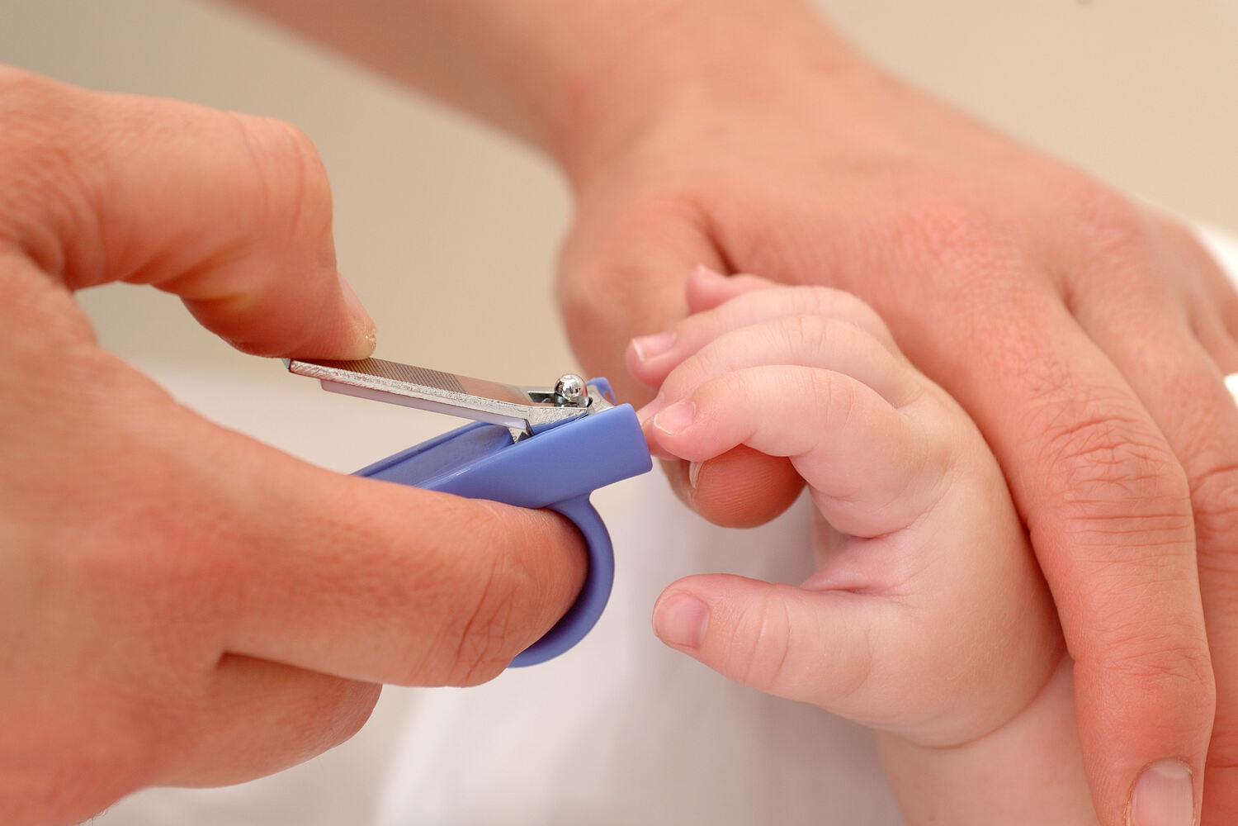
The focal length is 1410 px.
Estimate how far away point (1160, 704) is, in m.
0.173
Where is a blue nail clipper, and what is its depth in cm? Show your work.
Position in the image: (510, 457)
Edges: (287, 361), (609, 536)
Apparent span = sqrt((609 - 287)^2 + (536 - 361)^2) = 366 px
Actual span: about 4.1 cm
Distance = focal length * actual span / apparent span = 1410 * 4.1 / 366 = 15.8 cm
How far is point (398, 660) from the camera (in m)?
0.139
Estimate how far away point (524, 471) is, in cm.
15.7
